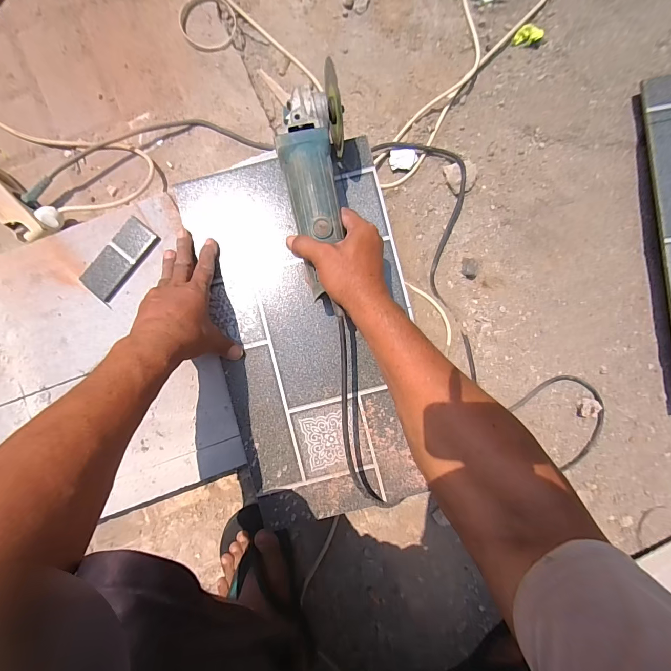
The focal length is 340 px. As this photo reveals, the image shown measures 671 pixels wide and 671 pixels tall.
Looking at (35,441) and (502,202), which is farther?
(502,202)

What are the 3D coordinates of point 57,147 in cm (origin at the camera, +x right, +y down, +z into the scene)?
(-47.2, -32.0, 57.4)

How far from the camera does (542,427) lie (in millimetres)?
560

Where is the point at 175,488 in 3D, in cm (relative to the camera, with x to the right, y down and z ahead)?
(-22.4, 21.5, 47.4)

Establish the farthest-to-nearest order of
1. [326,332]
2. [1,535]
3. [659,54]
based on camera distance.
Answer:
[659,54]
[326,332]
[1,535]

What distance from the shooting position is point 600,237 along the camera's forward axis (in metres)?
0.55

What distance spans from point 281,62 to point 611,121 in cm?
55.3

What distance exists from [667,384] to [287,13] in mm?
893

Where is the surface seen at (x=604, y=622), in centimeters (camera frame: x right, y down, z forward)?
(13.8, 14.7, 17.3)

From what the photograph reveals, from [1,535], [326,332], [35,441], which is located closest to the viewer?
[1,535]

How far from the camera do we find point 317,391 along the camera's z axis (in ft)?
1.54

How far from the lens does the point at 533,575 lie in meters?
0.21

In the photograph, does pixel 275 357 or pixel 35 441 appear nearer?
pixel 35 441

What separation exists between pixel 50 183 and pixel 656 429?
104.8cm

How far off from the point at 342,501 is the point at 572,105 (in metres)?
0.72

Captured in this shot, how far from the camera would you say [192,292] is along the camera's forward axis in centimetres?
40.4

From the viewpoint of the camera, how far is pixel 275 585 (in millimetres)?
503

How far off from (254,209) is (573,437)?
0.62 metres

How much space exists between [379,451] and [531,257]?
1.340 ft

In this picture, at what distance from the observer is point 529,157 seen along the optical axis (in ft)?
1.88

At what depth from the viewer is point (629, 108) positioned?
1.754ft

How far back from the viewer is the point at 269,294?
0.47m

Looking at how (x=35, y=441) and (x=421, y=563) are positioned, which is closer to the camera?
(x=35, y=441)
